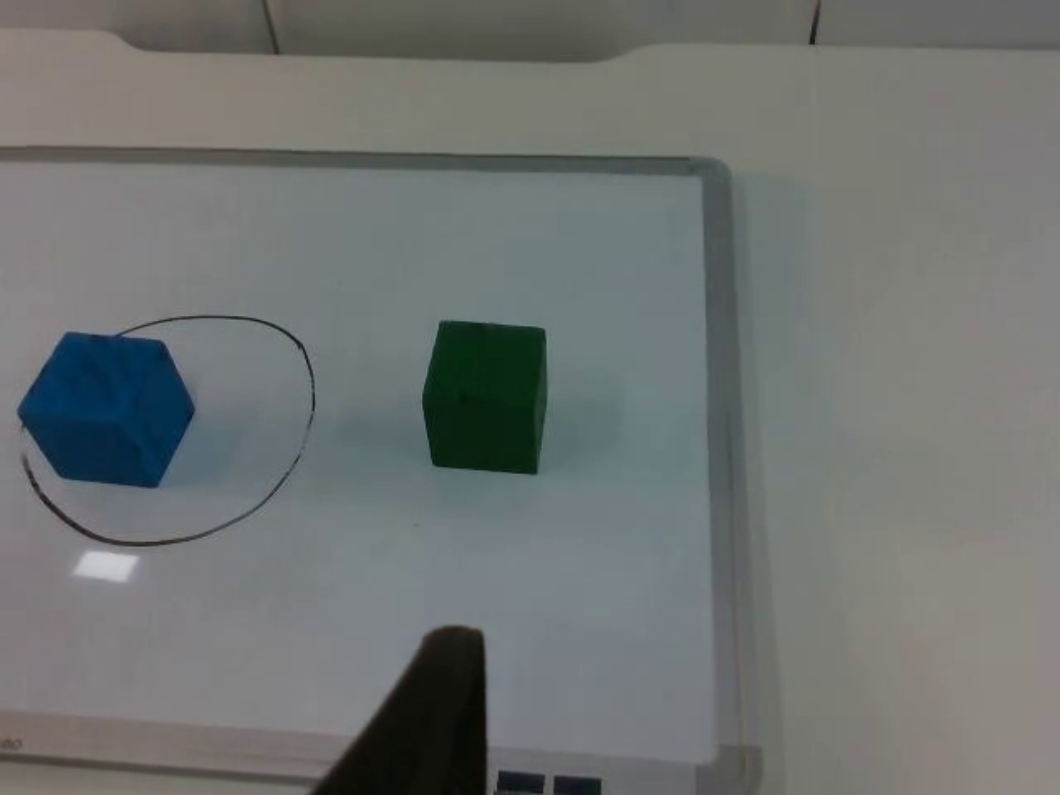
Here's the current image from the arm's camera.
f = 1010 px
Q: Estimate the real-world distance between the green cube at [484, 396] and the blue cube at [108, 409]. (Unit: inches)
A: approx. 6.4 inches
Q: The green cube at [484, 396] less wide than 1 inch?
A: no
Q: If I'm looking through this camera, how far away is the green cube at [484, 396] (inches)?
A: approx. 17.0 inches
